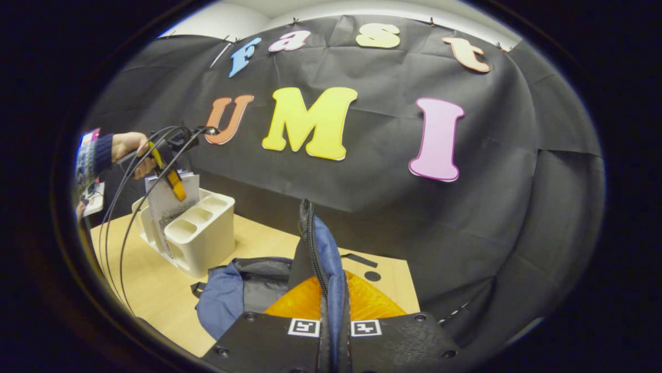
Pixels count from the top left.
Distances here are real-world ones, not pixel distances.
### Please give distance of pixel (385, 269) from pixel (462, 221).
331 millimeters

### How far into the scene is pixel (267, 191), counting from the camera?
712 millimeters

### How far does pixel (267, 191) sit from pixel (430, 94)?
747 millimeters

### How far apart, point to point, are pixel (243, 280) and pixel (380, 103)?
733 millimeters

### Say the depth of pixel (380, 103).
558 millimeters

### Let me know the depth of pixel (430, 94).
491 millimeters

### How far is pixel (398, 156) from where the picture was taken?
541 millimeters

### Is pixel (243, 280) set back farther from the camera than pixel (385, 269)?
no

